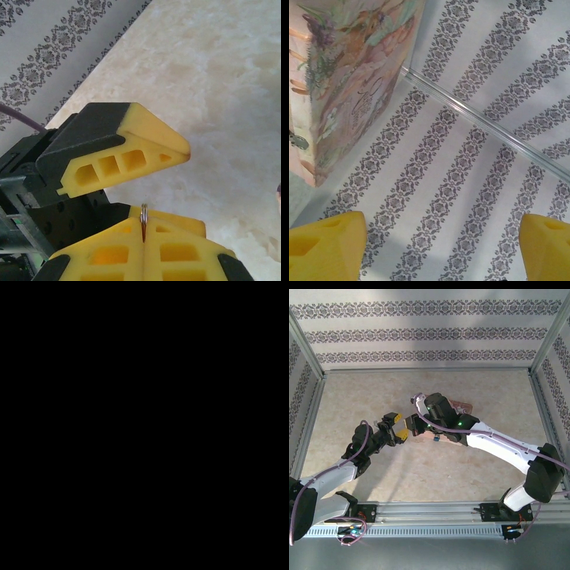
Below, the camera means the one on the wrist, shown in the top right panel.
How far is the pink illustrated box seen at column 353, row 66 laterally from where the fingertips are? 2.9 inches to the left.
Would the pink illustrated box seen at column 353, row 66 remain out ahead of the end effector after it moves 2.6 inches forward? Yes.
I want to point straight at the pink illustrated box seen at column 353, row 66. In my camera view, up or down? Up.
